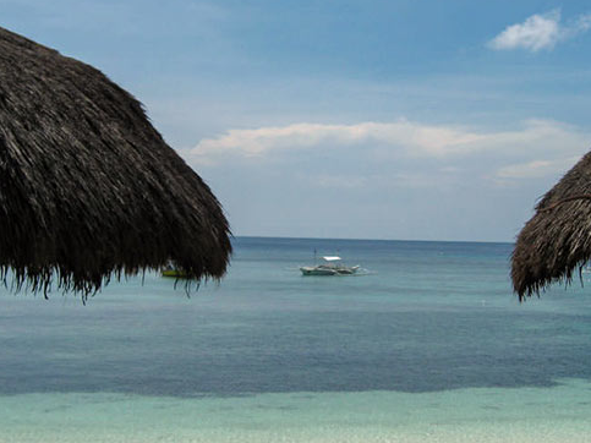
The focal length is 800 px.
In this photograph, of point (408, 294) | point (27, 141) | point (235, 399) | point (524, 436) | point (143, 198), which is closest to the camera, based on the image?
point (27, 141)

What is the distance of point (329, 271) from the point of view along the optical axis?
47026 mm

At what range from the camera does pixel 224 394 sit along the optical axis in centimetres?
1309

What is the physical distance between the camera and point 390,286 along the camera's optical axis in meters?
41.3

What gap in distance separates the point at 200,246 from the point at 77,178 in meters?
0.79

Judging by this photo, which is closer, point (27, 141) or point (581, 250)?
point (27, 141)

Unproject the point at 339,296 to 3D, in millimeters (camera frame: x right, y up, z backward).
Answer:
(1898, -3232, -34151)

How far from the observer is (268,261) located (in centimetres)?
7190

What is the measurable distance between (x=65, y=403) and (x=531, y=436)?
22.7 feet

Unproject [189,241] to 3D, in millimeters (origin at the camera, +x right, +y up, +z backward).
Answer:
(-437, -83, -3283)

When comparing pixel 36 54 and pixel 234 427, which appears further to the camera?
pixel 234 427

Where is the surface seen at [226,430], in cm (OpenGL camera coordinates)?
(-90, -274, -1051)

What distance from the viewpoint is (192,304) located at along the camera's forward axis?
3015 centimetres

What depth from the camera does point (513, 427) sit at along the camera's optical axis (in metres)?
10.8

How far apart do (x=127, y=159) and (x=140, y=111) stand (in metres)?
0.86

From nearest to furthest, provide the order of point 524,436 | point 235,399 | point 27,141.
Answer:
point 27,141 → point 524,436 → point 235,399

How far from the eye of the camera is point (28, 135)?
2.60 metres

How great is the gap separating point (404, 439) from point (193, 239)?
7417mm

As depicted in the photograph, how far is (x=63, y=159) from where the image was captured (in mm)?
2691

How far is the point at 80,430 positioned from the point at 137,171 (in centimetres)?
822

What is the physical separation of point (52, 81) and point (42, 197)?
798 mm

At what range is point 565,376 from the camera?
50.5 feet

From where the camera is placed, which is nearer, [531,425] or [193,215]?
[193,215]
